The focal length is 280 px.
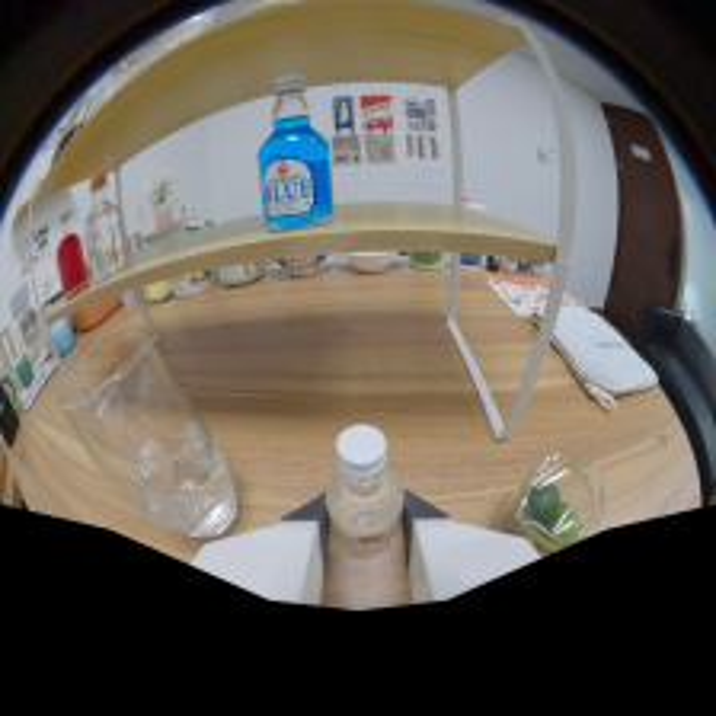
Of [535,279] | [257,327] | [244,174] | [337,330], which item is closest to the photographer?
[337,330]

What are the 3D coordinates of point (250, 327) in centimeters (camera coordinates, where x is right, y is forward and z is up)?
(-15.7, 38.7, 4.8)

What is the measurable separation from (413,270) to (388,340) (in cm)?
28.6

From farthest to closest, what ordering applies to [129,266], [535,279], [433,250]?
[535,279] → [129,266] → [433,250]

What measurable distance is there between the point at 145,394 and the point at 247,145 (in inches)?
83.74

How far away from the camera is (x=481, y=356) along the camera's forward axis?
0.988 feet

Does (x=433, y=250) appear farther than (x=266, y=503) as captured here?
No

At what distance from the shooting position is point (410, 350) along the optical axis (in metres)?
0.32

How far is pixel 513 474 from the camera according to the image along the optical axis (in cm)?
17.7

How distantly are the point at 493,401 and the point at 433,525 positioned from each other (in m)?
0.18

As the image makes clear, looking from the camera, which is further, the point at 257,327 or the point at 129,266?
the point at 257,327

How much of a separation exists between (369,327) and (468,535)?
12.07 inches

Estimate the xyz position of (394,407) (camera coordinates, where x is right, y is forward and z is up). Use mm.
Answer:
(33, 246, -43)

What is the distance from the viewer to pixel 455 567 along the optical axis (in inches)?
2.39

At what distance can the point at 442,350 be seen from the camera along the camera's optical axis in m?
0.32

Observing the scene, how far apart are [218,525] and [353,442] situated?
123 mm

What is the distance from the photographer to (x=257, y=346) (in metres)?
0.34

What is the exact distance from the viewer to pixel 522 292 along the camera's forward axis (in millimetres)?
458

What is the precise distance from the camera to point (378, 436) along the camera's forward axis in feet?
0.33

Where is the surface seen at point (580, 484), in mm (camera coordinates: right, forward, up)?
(141, 120, -79)

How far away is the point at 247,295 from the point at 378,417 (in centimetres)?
38.9

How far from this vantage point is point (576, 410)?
0.22 meters
